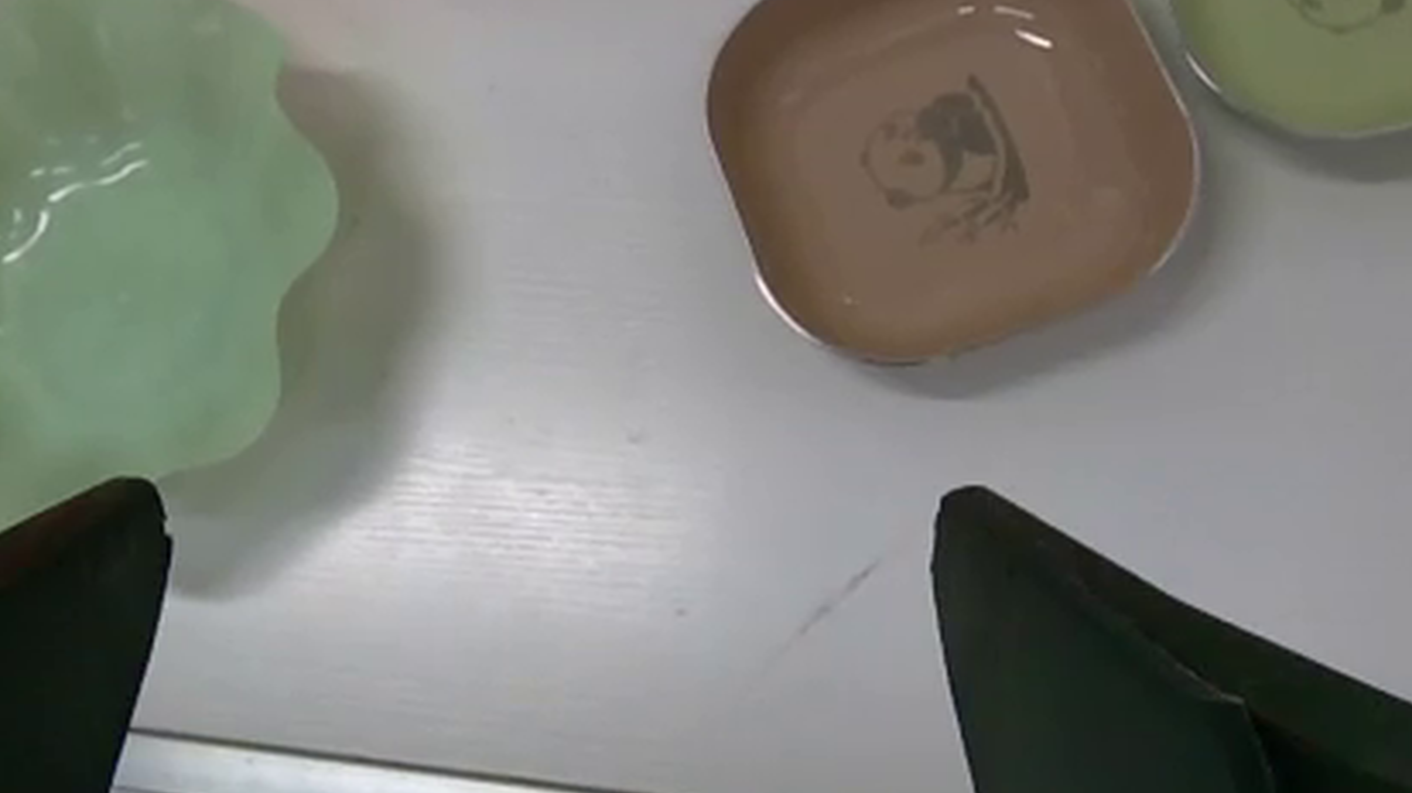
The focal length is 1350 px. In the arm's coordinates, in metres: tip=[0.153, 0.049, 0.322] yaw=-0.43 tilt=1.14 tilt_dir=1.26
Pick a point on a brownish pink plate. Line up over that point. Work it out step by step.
Brownish pink plate: at (948, 117)
Going straight down, the gripper lands at: (826, 632)
Offset right in the picture ≈ 0.049 m
Offset up in the picture ≈ 0.176 m
Picture right, in the arm's axes = (cos(yaw), sin(yaw)) = (cos(-0.43), sin(-0.43)) = (0.909, -0.417)
Picture up, in the arm's axes = (-sin(yaw), cos(yaw)) = (0.417, 0.909)
Move = offset right × picture right + offset up × picture up = 0.049 × (0.909, -0.417) + 0.176 × (0.417, 0.909) = (0.118, 0.140) m
New position = tip + move = (0.153, 0.049) + (0.118, 0.140) = (0.271, 0.189) m
Length of the move = √(0.118² + 0.140²) = 0.183 m
Already lined up (within 0.02 m)? 0.183 ≥ 0.02, so no
